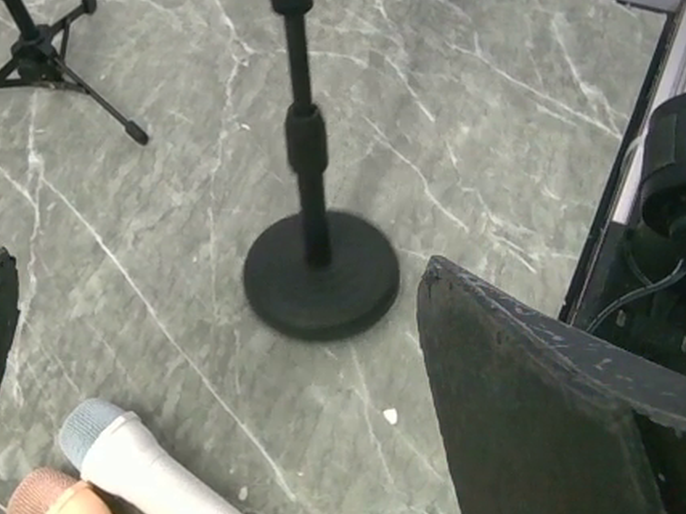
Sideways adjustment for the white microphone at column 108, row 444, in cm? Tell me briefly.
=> About 7.7 cm left.
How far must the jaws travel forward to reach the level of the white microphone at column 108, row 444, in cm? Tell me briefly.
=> Approx. 6.0 cm.
